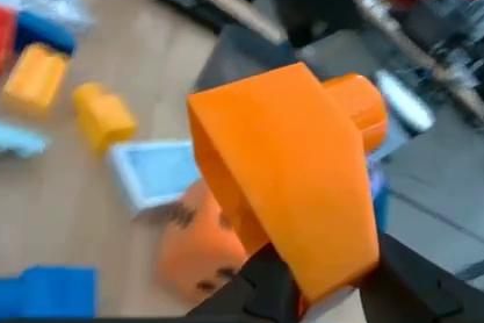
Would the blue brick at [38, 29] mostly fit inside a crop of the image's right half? No.
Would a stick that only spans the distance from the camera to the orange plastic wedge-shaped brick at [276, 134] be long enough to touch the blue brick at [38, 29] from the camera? No.
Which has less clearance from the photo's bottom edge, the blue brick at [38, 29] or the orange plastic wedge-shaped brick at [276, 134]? The orange plastic wedge-shaped brick.
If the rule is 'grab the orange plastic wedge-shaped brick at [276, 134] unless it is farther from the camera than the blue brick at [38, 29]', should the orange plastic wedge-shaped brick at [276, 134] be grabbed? Yes.
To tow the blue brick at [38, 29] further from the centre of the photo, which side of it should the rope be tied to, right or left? Left.
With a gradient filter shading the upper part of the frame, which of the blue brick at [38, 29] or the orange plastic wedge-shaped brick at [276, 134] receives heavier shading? The blue brick.
